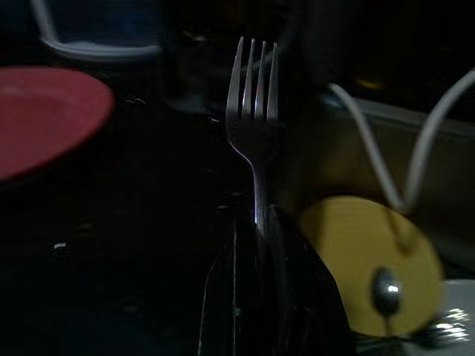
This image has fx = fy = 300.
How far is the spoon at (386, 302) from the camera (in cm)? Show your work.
True size ≈ 3.6 cm
Edge pixels: (372, 302), (399, 302)
Apparent size = 399 − 372 = 27 px
Distance from the camera = focal length × true size ÷ apparent size = 300 × 3.6 ÷ 27 = 40.0 cm
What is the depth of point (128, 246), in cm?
19.1
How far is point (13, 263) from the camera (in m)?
0.176
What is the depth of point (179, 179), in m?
0.246
